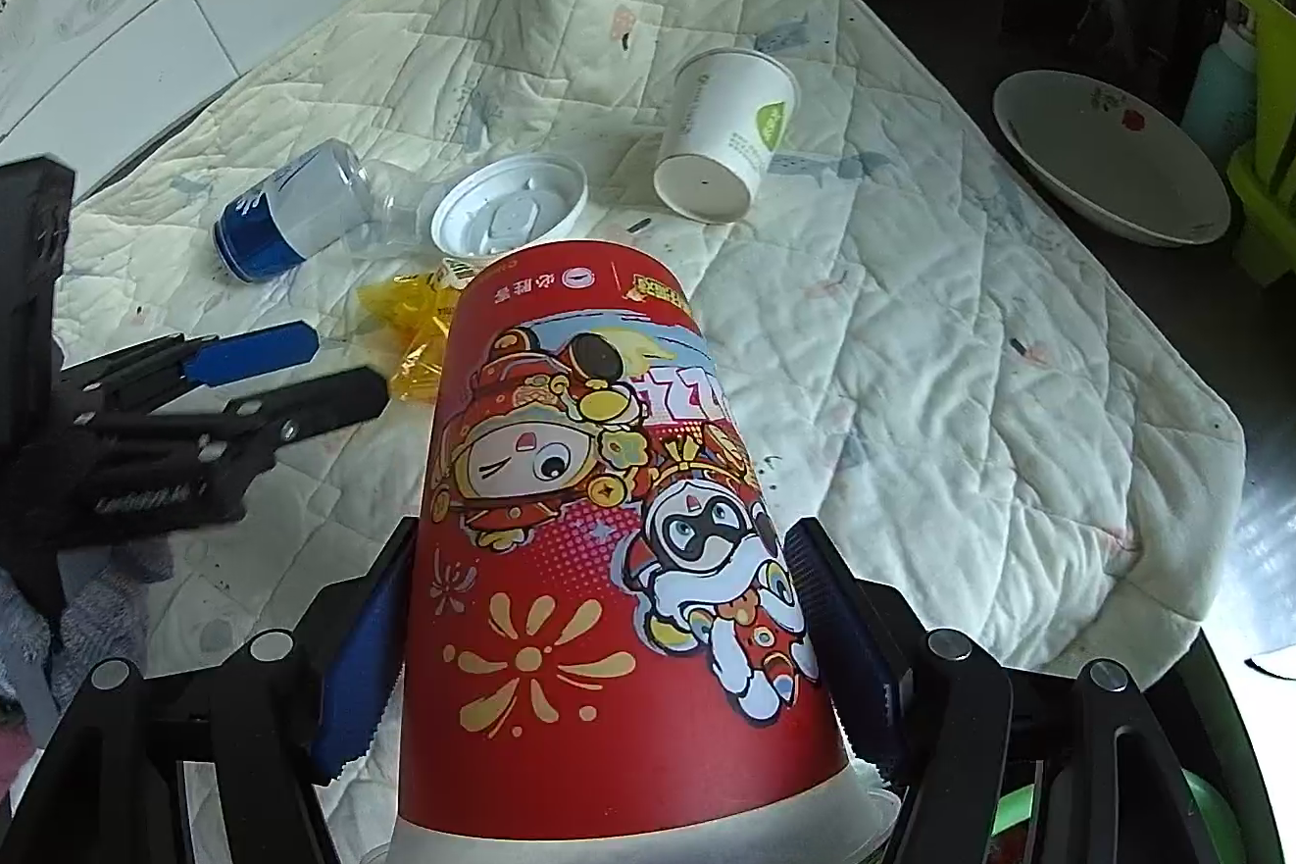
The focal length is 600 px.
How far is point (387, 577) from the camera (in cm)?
9.6
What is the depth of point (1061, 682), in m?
0.064
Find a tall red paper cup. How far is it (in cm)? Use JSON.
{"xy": [620, 747], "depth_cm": 6.4}
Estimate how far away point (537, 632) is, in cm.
7.5
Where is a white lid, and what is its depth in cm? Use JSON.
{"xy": [527, 198], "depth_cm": 34.9}
